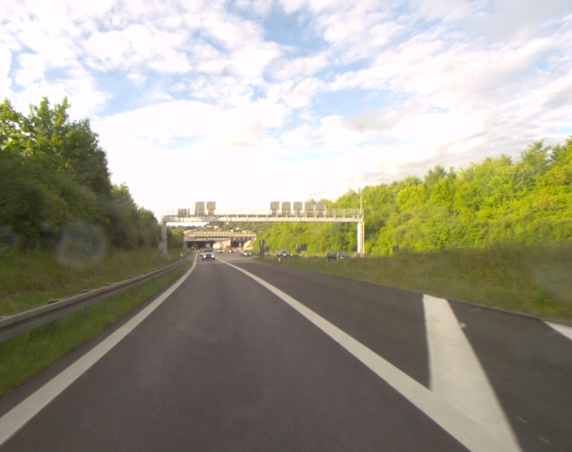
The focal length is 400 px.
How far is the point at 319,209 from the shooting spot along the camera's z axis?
212 feet

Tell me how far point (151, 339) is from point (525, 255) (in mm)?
12567

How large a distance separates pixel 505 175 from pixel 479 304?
51.6m

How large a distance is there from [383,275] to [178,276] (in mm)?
12587

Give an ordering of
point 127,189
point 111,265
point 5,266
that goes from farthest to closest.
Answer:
point 127,189, point 111,265, point 5,266

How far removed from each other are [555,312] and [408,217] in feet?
193

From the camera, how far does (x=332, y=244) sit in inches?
3127

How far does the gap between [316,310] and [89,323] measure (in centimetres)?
549

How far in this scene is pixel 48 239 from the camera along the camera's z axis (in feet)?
56.4

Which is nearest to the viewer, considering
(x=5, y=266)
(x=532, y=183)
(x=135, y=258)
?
(x=5, y=266)

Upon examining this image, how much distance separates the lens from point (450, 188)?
2683 inches

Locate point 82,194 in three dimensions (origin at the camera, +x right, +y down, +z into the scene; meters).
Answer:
(-10.76, -1.61, 19.99)

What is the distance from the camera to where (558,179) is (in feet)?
170

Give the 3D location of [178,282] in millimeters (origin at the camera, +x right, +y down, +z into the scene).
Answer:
(-5730, 2975, 20392)

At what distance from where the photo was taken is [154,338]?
7.45 m

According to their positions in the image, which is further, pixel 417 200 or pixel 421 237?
pixel 417 200

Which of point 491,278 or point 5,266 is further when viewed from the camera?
point 491,278

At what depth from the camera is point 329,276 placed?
20577 millimetres

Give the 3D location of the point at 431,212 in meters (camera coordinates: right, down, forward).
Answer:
(20.02, -1.71, 61.09)

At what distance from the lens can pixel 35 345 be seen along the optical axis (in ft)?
20.8

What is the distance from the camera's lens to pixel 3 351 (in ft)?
15.7

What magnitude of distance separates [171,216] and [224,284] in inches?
1702

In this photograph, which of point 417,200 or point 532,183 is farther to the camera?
point 417,200
